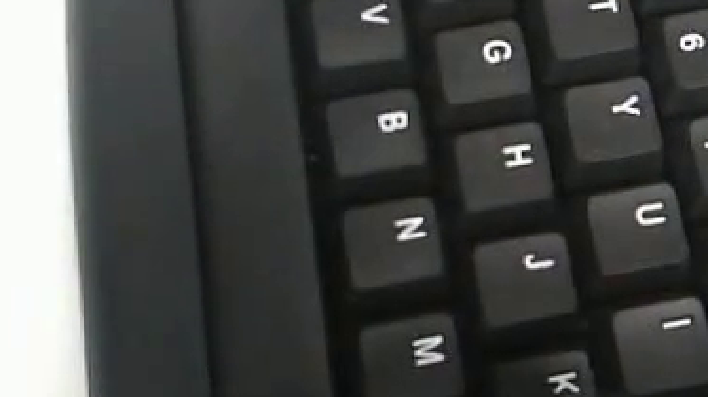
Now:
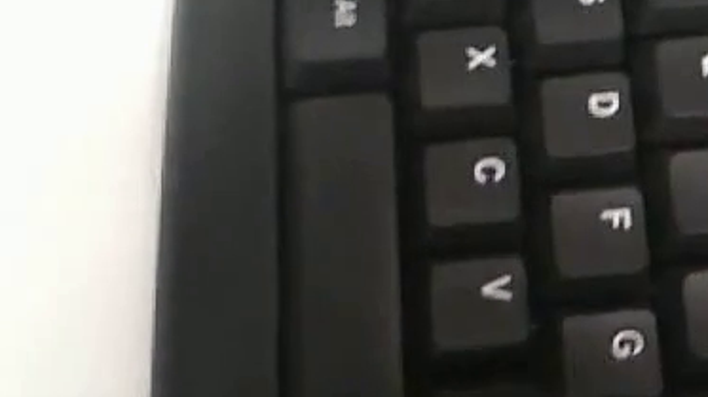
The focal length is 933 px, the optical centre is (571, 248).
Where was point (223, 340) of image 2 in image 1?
[129, 84]
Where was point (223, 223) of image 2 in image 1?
out of view
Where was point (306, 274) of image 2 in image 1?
[199, 18]
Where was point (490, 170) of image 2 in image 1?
out of view
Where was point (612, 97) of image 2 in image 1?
out of view
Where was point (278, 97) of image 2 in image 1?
out of view
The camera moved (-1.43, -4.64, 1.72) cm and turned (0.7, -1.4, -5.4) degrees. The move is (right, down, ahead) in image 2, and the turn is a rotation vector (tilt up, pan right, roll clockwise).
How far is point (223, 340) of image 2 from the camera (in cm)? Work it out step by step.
Same point in image 1: (129, 84)
Lens distortion: small
With the camera's turn undone = (129, 84) rotated by (-0.7, 1.4, 5.4) degrees = (174, 58)
Shift in y = 58 - 340 = -282 px
Pixels from centre = 58 - 248 = -190 px
Depth = (focal length · move down - pixels from centre · move ahead) / shift = (933 · (-4.64) - (-190) · 1.72) / (-282) = (-4329.12 - (-326.8)) / (-282) = -4002.32 / (-282) = 14.2 cm
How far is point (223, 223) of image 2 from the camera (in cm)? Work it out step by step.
Same point in image 1: out of view, so can't triangulate
Depth by eye ≈ 14.8 cm
